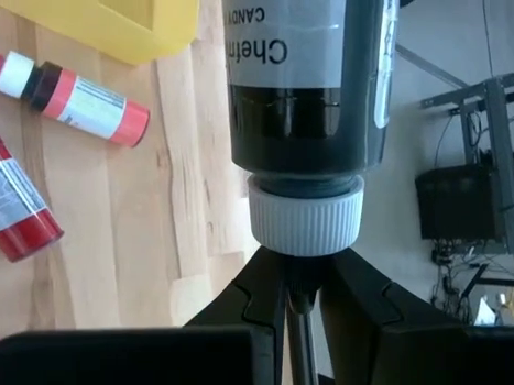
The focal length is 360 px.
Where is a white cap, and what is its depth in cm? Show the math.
Position in the image: (18, 66)
Endpoints: (5, 94), (22, 57)
Size in the image = sqrt((22 - 5)^2 + (94 - 57)^2) = 41 px
Actual size ≈ 2.6 cm
Distance = focal length * actual size / size in the image = 360 * 2.6 / 41 = 22.8 cm
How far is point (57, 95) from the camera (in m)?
0.238
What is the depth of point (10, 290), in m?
0.235
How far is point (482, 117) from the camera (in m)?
2.786
